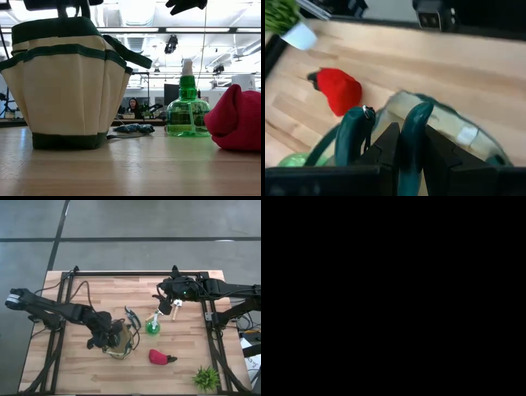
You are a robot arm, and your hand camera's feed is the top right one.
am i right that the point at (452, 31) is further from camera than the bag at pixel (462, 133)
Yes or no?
yes
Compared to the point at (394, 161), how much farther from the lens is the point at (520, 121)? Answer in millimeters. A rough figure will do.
177 millimetres
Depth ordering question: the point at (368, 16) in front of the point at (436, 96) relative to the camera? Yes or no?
no
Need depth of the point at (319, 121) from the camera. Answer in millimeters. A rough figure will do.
368 millimetres
